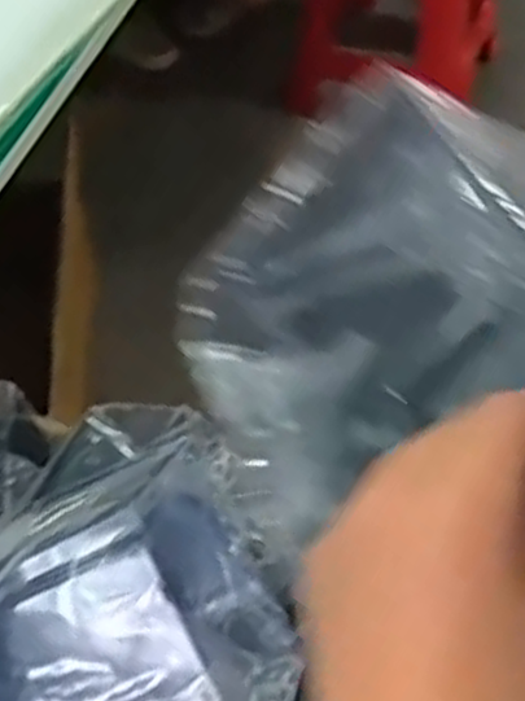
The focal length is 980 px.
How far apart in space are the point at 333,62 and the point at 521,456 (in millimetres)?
1891

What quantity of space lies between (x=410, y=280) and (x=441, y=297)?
0.021 meters

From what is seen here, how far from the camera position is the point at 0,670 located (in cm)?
50.5

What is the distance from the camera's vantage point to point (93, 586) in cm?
48.9

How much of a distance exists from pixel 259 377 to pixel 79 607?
0.557 ft

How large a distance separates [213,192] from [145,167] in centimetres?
19.6

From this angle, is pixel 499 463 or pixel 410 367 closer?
pixel 499 463

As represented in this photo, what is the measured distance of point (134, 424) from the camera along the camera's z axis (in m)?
0.689

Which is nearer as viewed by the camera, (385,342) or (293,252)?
(293,252)

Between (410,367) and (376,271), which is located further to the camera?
(410,367)

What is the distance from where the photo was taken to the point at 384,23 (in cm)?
208.5

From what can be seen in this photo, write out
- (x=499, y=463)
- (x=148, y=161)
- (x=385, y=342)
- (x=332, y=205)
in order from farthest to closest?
(x=148, y=161) → (x=385, y=342) → (x=332, y=205) → (x=499, y=463)

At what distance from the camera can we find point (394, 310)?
1.540 ft

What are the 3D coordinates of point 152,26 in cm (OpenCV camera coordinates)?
(-24.8, -73.0, 218.8)

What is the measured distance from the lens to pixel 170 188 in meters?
2.423

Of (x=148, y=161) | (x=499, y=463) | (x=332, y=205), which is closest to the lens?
(x=499, y=463)

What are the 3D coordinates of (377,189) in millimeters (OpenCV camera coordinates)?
(48, -67, 406)

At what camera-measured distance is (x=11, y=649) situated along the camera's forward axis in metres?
0.502

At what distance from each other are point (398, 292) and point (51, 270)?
996 mm

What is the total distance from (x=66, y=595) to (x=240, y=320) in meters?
0.167

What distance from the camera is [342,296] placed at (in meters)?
0.451

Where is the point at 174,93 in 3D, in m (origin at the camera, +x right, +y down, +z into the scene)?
(-0.209, -0.610, 2.314)

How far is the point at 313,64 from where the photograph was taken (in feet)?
6.769
